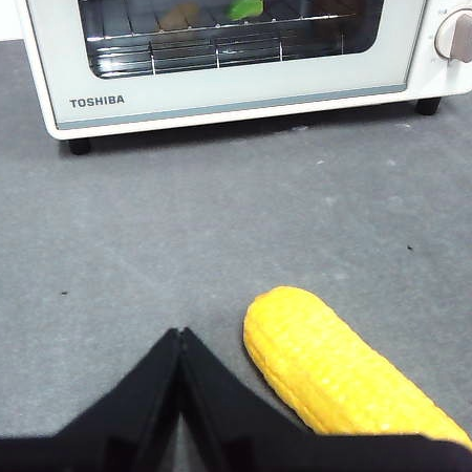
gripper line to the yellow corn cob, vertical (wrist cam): Down by 4.5 cm.
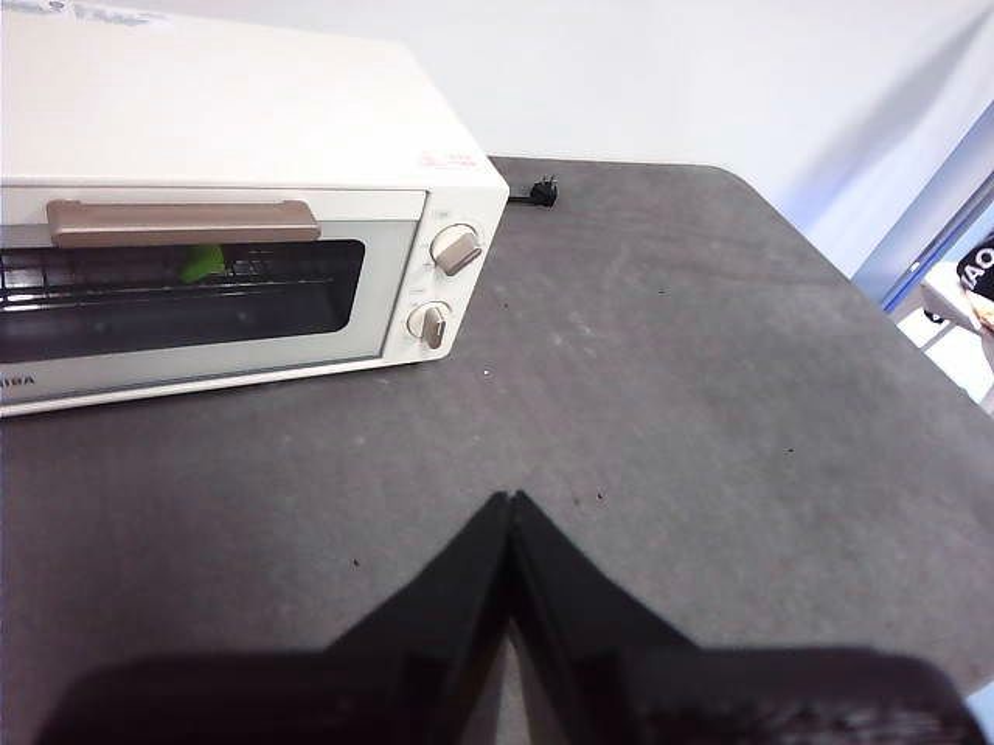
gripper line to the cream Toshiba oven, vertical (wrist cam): Up by 2.1 cm.
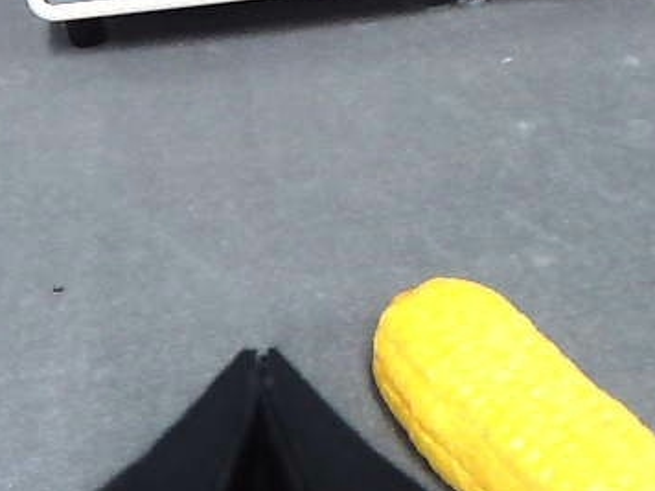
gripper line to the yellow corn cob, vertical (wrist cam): Down by 4.5 cm.
